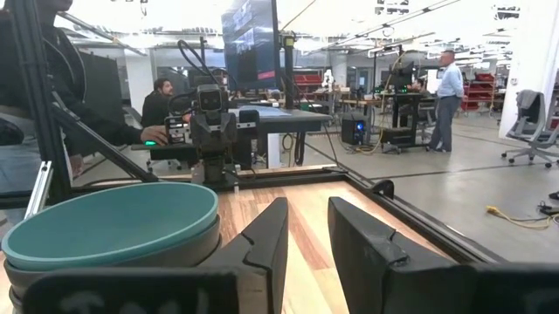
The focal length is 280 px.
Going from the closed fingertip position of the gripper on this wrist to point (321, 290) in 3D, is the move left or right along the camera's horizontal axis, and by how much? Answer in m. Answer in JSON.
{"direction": "right", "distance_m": 0.045}

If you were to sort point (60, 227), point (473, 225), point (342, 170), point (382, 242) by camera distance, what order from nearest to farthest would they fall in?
point (382, 242) < point (60, 227) < point (342, 170) < point (473, 225)

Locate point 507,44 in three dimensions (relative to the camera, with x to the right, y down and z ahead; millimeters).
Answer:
(4202, -2105, 5195)

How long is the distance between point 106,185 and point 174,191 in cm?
56.8

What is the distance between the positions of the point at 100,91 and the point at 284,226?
473.7 centimetres

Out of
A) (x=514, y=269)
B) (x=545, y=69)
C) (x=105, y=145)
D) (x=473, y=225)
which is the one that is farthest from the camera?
(x=545, y=69)

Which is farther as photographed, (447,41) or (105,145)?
(447,41)

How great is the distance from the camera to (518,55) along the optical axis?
4.320 m

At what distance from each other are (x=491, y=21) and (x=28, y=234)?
6.702 metres

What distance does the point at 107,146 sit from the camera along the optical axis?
67.9cm

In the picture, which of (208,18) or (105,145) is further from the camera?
(208,18)

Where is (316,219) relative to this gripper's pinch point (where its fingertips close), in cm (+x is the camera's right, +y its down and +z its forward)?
(6.4, 10.7, 47.2)

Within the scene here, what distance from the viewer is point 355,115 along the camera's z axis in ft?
17.003

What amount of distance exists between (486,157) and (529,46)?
68.20 inches

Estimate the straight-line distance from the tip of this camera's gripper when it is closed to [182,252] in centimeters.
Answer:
12.1

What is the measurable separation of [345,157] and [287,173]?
3.683m

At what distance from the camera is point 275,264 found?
68mm

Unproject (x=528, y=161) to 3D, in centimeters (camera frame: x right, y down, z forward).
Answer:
(358.3, 5.0, 404.0)

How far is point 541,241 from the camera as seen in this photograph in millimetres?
2065

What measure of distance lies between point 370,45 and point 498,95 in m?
2.709

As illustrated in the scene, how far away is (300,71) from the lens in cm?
543.9

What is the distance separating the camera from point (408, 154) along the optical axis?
4.523 meters

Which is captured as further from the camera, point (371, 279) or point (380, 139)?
point (380, 139)

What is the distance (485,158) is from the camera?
168.29 inches

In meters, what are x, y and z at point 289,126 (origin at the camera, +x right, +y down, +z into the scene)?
(0.038, -0.131, 1.150)

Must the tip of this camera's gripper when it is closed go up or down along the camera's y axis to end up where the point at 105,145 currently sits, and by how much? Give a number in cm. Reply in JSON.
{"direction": "up", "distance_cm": 5.0}

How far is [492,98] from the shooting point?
539.9 cm
